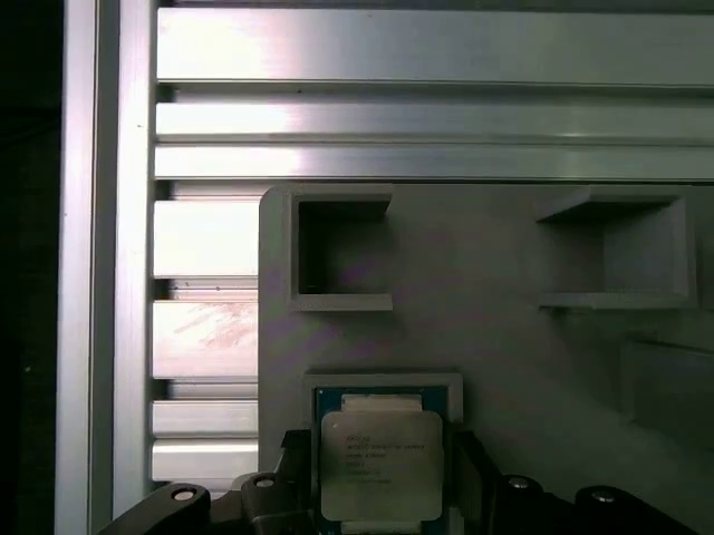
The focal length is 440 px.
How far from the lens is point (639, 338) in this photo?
17.2 cm

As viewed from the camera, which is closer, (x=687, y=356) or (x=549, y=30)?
(x=687, y=356)

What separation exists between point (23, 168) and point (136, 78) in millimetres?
1063

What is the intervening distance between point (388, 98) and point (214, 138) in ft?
0.240

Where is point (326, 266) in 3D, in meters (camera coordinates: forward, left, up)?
(0.171, 0.011, 0.002)

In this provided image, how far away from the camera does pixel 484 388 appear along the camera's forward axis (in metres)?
0.170

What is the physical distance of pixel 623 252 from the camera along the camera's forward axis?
0.525 ft

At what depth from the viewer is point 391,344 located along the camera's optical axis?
17.0 centimetres

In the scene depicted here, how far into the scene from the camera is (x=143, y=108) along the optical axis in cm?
17.7

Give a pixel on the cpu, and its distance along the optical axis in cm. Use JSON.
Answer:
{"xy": [382, 461], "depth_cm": 15.0}

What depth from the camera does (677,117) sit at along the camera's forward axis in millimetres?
183

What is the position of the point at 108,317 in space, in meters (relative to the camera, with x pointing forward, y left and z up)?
(0.176, 0.098, -0.018)

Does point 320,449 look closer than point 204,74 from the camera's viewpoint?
Yes

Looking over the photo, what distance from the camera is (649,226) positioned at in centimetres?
14.6

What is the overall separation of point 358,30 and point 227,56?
5.5 cm

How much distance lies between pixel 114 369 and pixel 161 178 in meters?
0.078

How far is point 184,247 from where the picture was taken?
0.578 ft
